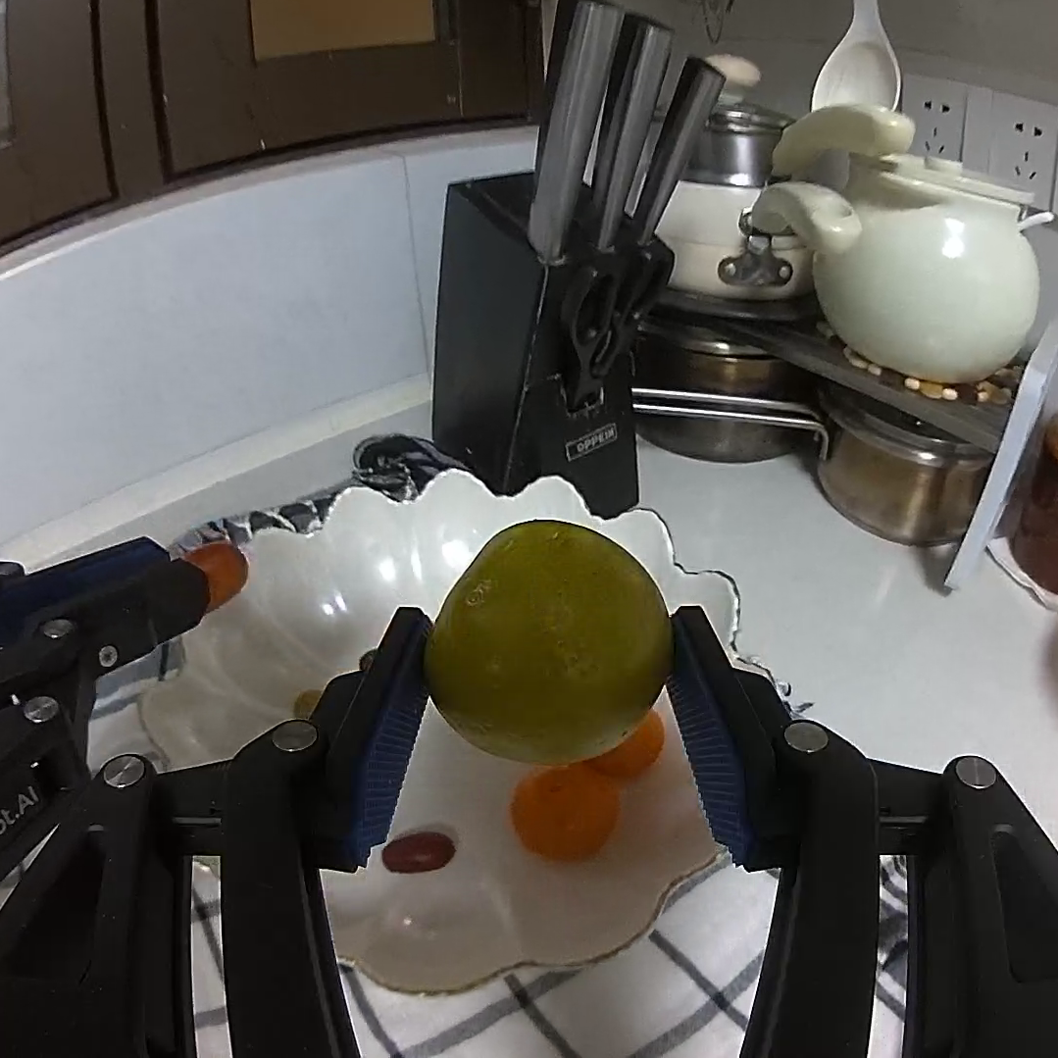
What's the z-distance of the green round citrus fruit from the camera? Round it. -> About 10 cm.
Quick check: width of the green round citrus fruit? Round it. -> About 4 cm.
